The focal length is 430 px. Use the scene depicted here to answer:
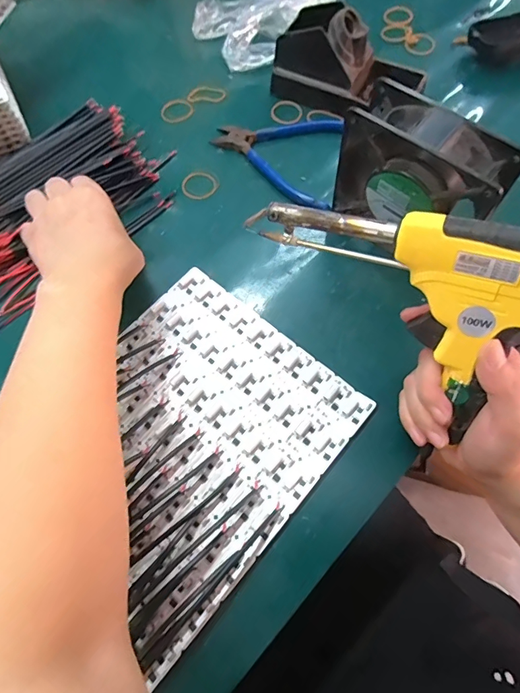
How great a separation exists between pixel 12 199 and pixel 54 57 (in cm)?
25.7

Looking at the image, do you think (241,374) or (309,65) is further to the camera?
(309,65)

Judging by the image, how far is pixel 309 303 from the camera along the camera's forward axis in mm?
369

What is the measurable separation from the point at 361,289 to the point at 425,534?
0.288 m

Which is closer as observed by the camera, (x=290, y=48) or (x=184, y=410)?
(x=184, y=410)

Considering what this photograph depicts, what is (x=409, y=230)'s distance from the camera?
0.238m

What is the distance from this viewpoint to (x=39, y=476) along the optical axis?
0.622 ft

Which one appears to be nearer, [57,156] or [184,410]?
[184,410]

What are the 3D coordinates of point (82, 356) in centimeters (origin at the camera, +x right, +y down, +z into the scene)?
(-10.0, 0.6, 24.3)

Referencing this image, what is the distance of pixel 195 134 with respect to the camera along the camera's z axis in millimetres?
455

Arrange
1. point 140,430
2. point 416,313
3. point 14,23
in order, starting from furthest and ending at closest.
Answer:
point 14,23 → point 140,430 → point 416,313

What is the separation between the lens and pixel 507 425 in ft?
0.822

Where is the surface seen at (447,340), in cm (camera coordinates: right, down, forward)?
(11.3, -0.3, 25.9)

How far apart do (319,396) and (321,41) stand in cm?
33.8

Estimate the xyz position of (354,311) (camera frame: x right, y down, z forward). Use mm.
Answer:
(81, -30, 366)

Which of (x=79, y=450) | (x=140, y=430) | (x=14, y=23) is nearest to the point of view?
(x=79, y=450)

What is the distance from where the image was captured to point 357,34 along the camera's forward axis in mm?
414

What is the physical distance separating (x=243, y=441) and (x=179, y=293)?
0.139 metres

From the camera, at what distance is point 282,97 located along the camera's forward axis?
0.472 meters

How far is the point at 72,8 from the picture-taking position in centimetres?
54.7

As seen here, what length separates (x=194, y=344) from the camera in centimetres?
35.2

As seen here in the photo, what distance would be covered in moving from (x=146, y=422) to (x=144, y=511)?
0.063 metres

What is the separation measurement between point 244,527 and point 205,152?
35.9 cm
